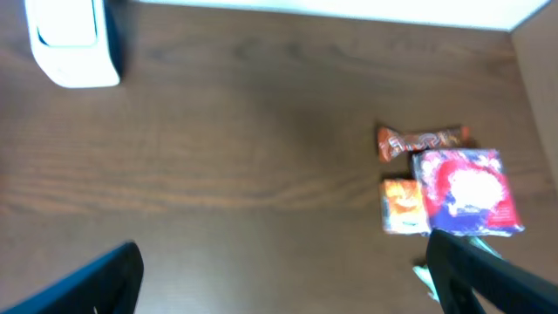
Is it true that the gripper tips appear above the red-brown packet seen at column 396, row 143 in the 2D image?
no
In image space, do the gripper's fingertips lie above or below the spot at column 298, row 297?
above
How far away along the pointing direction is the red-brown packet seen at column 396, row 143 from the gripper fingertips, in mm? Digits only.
325
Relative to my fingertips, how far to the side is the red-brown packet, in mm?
178 to the right
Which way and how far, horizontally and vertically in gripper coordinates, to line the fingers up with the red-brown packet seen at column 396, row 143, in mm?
178 to the right, then 89 down
